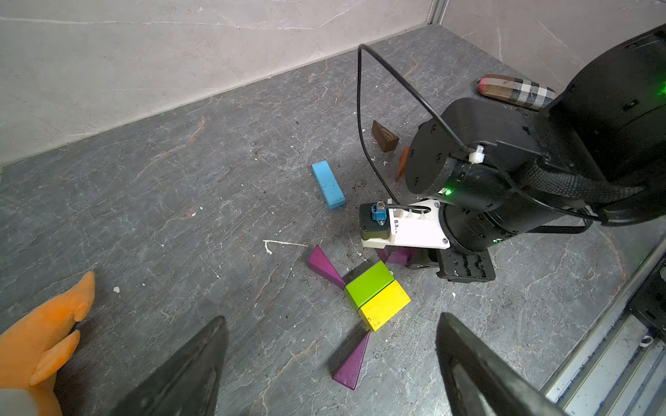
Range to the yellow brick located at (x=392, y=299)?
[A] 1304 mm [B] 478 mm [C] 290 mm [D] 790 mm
C
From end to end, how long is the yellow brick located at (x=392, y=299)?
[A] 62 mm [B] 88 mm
A
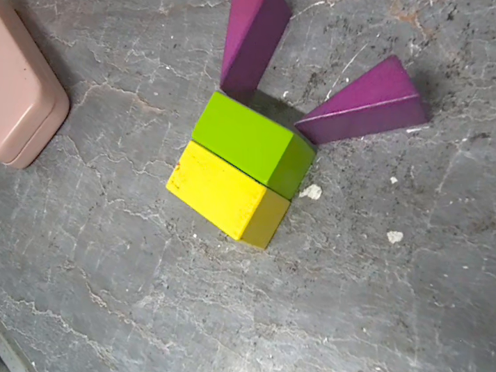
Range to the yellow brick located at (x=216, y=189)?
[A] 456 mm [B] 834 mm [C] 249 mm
C
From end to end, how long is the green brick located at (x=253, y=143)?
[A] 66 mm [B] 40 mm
A
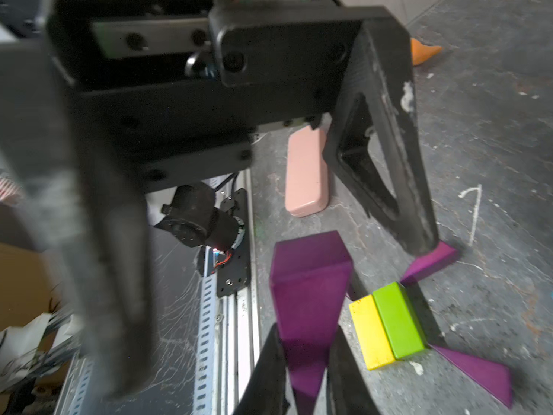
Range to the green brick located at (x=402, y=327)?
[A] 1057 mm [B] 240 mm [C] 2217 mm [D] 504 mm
B
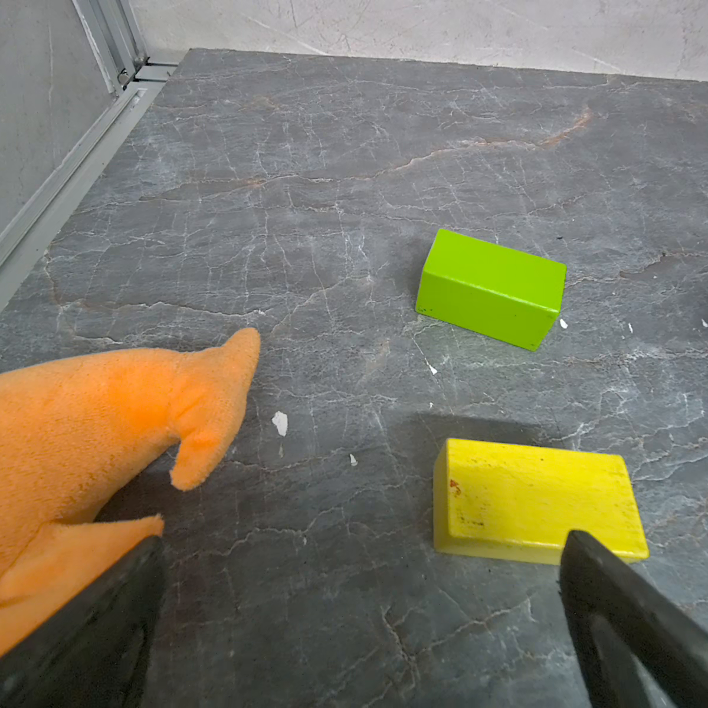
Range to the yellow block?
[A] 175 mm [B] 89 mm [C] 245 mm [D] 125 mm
D
